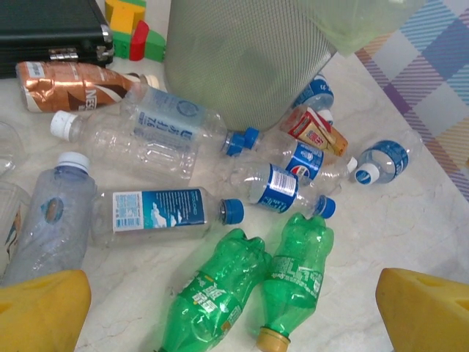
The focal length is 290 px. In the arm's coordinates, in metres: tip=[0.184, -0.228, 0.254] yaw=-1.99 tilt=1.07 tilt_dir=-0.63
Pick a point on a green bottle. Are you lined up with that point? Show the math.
Green bottle: pixel (209, 304)
Going straight down, the gripper lands at: (147, 338)
Offset right in the picture ≈ 0.044 m
Offset up in the picture ≈ 0.024 m
Picture right, in the arm's axes = (cos(yaw), sin(yaw)) = (cos(-1.99), sin(-1.99)) = (-0.407, -0.913)
Picture up, in the arm's axes = (-sin(yaw), cos(yaw)) = (0.913, -0.407)
Move = offset right × picture right + offset up × picture up = 0.044 × (-0.407, -0.913) + 0.024 × (0.913, -0.407) = (0.004, -0.050) m
Target = tip + move = (0.184, -0.228) + (0.004, -0.050) = (0.188, -0.278) m
Distance to move = √(0.004² + (-0.050)²) = 0.050 m
Lined up (within 0.02 m)? 0.050 ≥ 0.02, so no
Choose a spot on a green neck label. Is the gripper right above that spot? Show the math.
Green neck label: pixel (286, 268)
Going straight down, the gripper lands at: (147, 338)
Offset right in the picture ≈ 0.129 m
Offset up in the picture ≈ 0.064 m
Picture right, in the arm's axes = (cos(yaw), sin(yaw)) = (cos(-1.99), sin(-1.99)) = (-0.407, -0.913)
Picture up, in the arm's axes = (-sin(yaw), cos(yaw)) = (0.913, -0.407)
Move = offset right × picture right + offset up × picture up = 0.129 × (-0.407, -0.913) + 0.064 × (0.913, -0.407) = (0.006, -0.144) m
Target = tip + move = (0.184, -0.228) + (0.006, -0.144) = (0.190, -0.372) m
Distance to move = √(0.006² + (-0.144)²) = 0.144 m
Lined up (within 0.02 m)? 0.144 ≥ 0.02, so no
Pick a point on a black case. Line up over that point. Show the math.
Black case: pixel (39, 29)
Going straight down, the gripper lands at: (147, 338)
Offset right in the picture ≈ -0.179 m
Offset up in the picture ≈ 0.313 m
Picture right, in the arm's axes = (cos(yaw), sin(yaw)) = (cos(-1.99), sin(-1.99)) = (-0.407, -0.913)
Picture up, in the arm's axes = (-sin(yaw), cos(yaw)) = (0.913, -0.407)
Move = offset right × picture right + offset up × picture up = -0.179 × (-0.407, -0.913) + 0.313 × (0.913, -0.407) = (0.359, 0.036) m
Target = tip + move = (0.184, -0.228) + (0.359, 0.036) = (0.543, -0.192) m
Distance to move = √(0.359² + 0.036²) = 0.361 m
Lined up before moving (within 0.02 m)? 0.361 ≥ 0.02, so no
